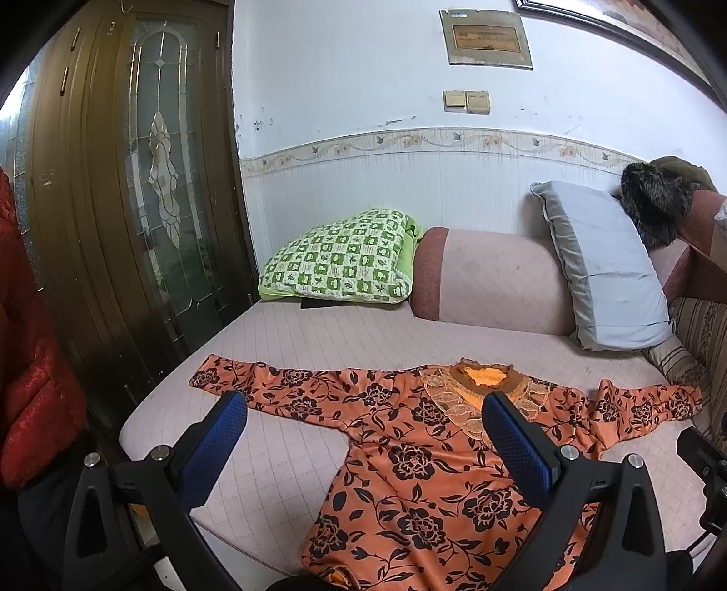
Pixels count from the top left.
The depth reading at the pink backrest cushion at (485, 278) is 761 mm.
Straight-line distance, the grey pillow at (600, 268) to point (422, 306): 558 mm.
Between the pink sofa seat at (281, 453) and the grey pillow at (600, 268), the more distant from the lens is the grey pillow.
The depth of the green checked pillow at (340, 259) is 855 mm.
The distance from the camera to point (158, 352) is 904 mm.
